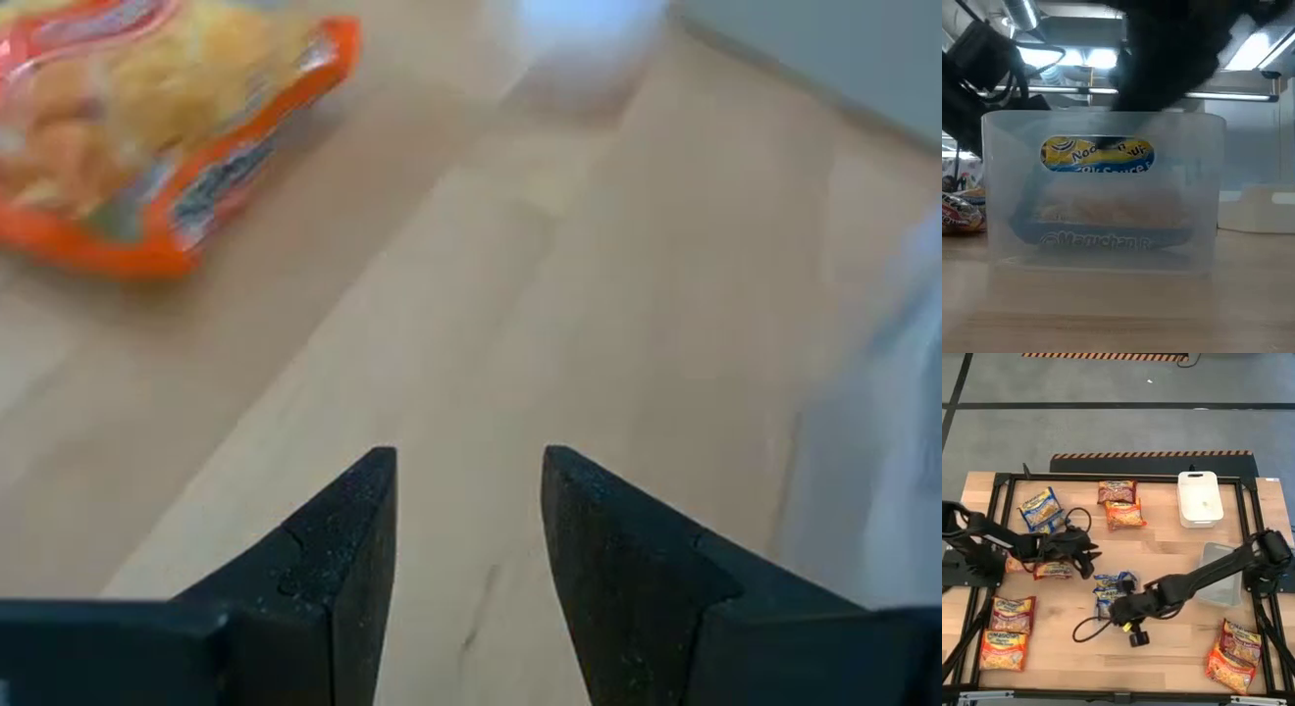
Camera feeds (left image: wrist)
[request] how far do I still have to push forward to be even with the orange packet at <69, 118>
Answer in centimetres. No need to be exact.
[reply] 7
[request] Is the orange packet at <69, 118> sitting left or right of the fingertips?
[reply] left
